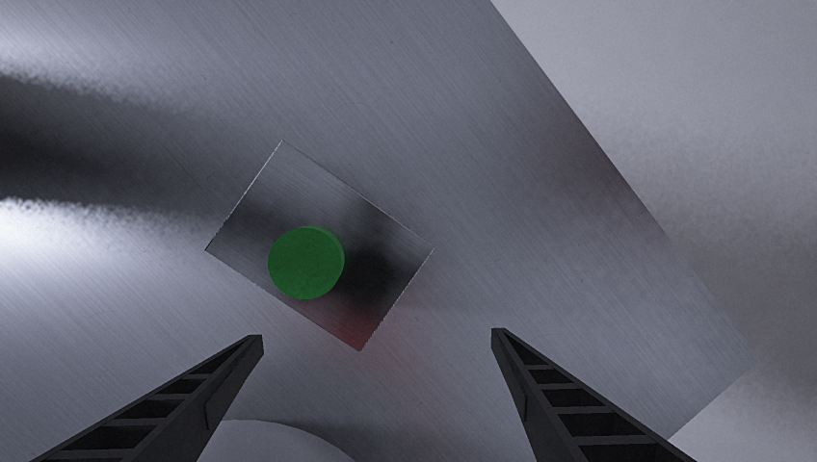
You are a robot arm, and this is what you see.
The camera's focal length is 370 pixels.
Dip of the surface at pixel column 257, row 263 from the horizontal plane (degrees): 0°
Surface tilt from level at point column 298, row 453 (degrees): 84°
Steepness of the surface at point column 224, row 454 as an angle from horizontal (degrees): 85°
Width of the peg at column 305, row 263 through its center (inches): 1.0 inches
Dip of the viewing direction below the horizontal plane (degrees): 84°
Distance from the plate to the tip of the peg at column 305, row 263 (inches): 0.4 inches
